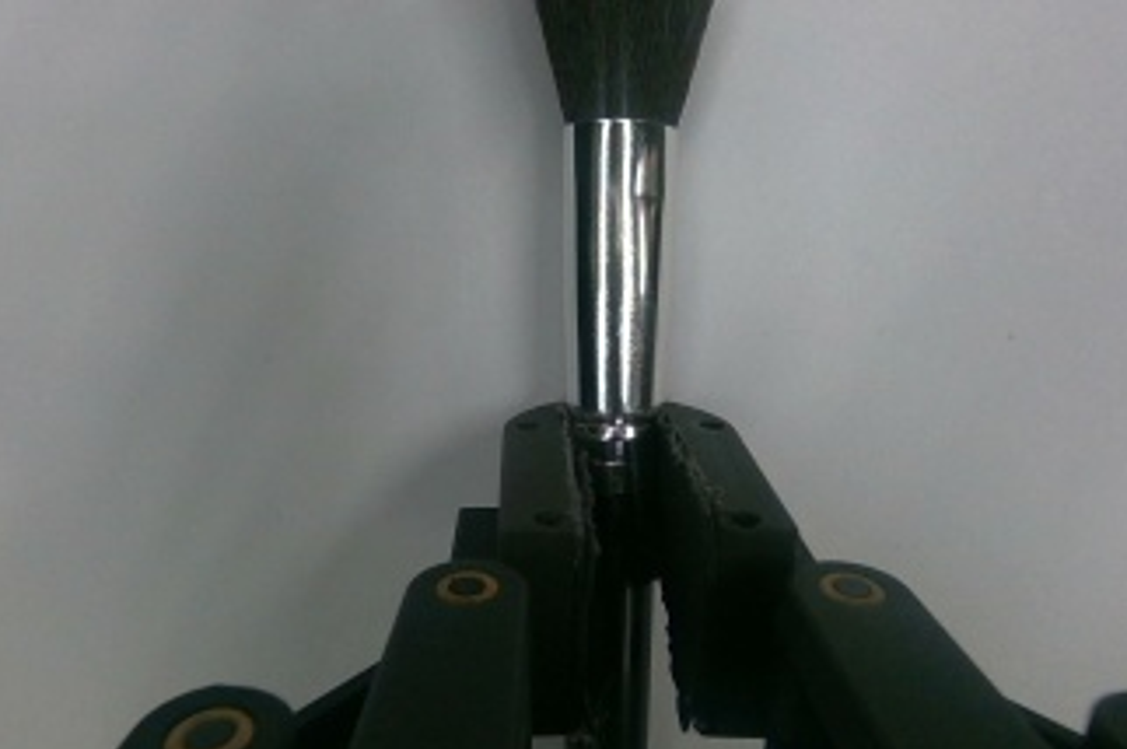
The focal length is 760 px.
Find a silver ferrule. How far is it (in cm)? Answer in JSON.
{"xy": [621, 148], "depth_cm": 8.0}
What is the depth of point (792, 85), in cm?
10.6
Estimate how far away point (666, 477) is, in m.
0.087
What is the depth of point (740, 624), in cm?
7.2
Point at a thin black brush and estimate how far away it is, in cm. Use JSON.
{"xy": [621, 43], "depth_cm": 8.0}
